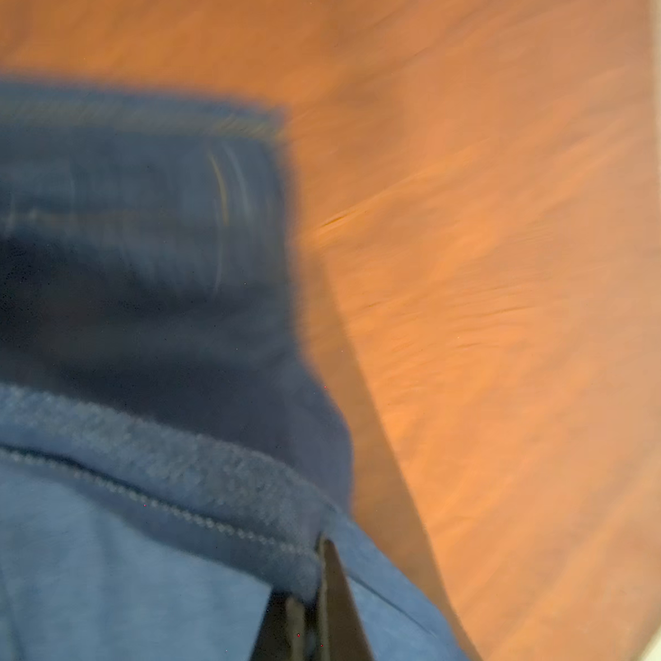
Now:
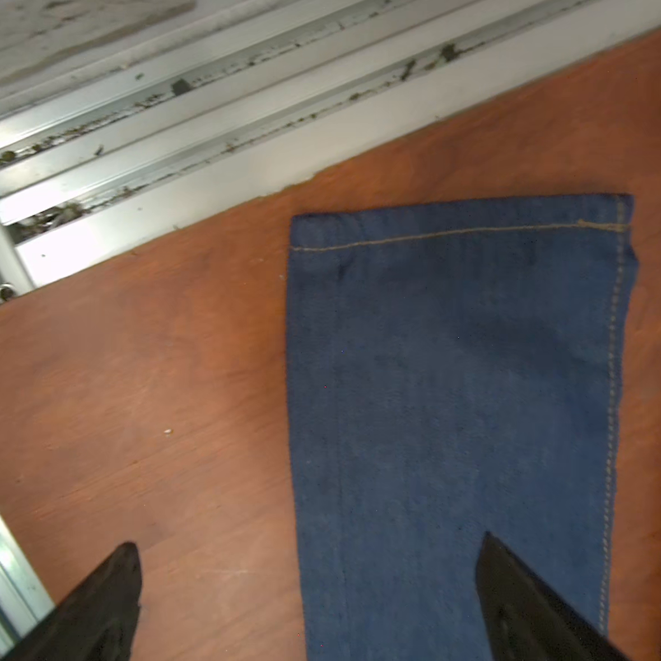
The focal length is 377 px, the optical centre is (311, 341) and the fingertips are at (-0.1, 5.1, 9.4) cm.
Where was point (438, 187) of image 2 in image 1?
[9, 59]
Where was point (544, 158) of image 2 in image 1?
[150, 43]
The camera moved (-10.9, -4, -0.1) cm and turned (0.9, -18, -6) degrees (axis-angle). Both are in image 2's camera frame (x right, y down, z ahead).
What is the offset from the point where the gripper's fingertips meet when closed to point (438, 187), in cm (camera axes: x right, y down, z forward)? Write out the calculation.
In image 1: (9, 59)
Lens distortion: small
With the camera's turn undone = (9, 59) rotated by (-0.9, 18, 6) degrees = (194, 92)
Disparity in x = 194 - 438 = -244 px
Pixels from centre = 194 - 311 = -117 px
Depth = (focal length * move right - pixels from centre * move ahead) / disparity = (377 * (-10.9) - (-117) * (-0.1)) / (-244) = (-4109.3 - 11.7) / (-244) = -4121 / (-244) = 16.9 cm
Right of the camera: about 5.7 cm
Down from the camera: about -6.4 cm
Offset = (right, down, depth) - fingertips = (5.7, -6.4, 16.9) - (-0.1, 5.1, 9.4) = (5.8, -11.5, 7.5) cm
If I closed now, would that point be between the fingertips? no
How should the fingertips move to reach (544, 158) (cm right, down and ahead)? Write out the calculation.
In image 1: (150, 43)
Lens distortion: small
With the camera's turn undone = (150, 43) rotated by (-0.9, 18, 6) degrees = (306, 63)
Disparity in x = 306 - 544 = -238 px
Pixels from centre = 306 - 311 = -5 px
Depth = (focal length * move right - pixels from centre * move ahead) / disparity = (377 * (-10.9) - (-5) * (-0.1)) / (-238) = (-4109.3 - 0.5) / (-238) = -4109.8 / (-238) = 17.3 cm
Right of the camera: about 10.7 cm
Down from the camera: about -7.9 cm
Offset = (right, down, depth) - fingertips = (10.7, -7.9, 17.3) - (-0.1, 5.1, 9.4) = (10.8, -13.0, 7.9) cm
If I closed now, would that point be between the fingertips? no
